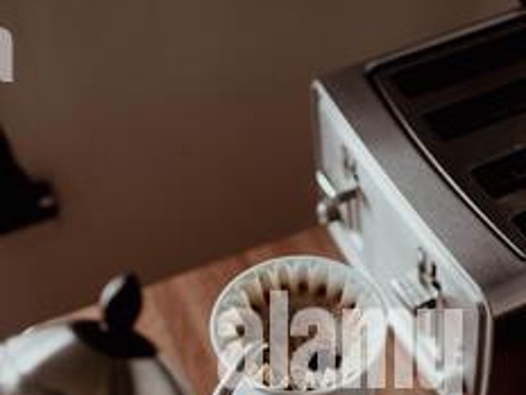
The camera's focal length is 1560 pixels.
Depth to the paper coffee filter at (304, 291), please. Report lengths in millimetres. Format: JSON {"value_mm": 1060}
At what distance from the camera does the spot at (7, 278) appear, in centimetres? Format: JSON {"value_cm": 150.6}
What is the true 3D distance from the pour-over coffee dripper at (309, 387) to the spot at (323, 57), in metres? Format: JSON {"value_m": 0.553}
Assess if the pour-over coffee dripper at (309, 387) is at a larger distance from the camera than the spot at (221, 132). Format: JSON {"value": false}
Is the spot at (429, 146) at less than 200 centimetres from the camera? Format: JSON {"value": true}
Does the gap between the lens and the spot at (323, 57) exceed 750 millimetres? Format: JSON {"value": true}
